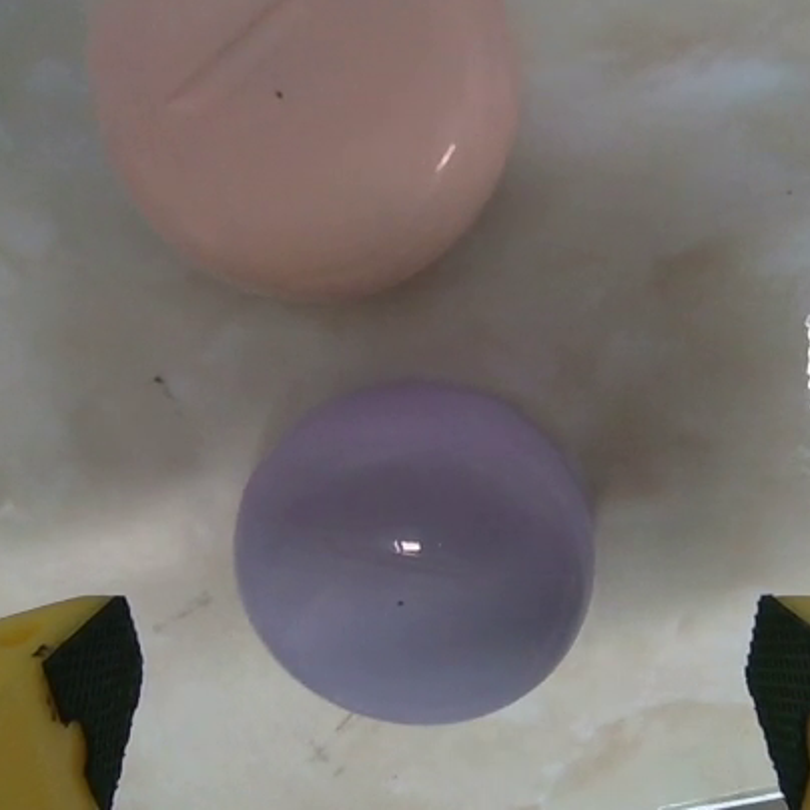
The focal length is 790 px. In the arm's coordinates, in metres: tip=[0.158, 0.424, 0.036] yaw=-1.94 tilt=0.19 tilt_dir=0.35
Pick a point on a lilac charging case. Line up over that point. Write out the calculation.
Lilac charging case: pixel (414, 550)
Where the gripper would land: (453, 599)
Error right in the picture ≈ -0.006 m
Error up in the picture ≈ 0.006 m
Picture right, in the arm's axes = (cos(yaw), sin(yaw)) = (cos(-1.94), sin(-1.94)) = (-0.361, -0.933)
Picture up, in the arm's axes = (-sin(yaw), cos(yaw)) = (0.933, -0.361)
Move = error right × picture right + error up × picture up = -0.006 × (-0.361, -0.933) + 0.006 × (0.933, -0.361) = (0.008, 0.003) m
New position = tip + move = (0.158, 0.424) + (0.008, 0.003) = (0.166, 0.427) m
Distance to move = √(0.008² + 0.003²) = 0.009 m
Lined up before the move (within 0.02 m)? 0.009 < 0.02, so yes
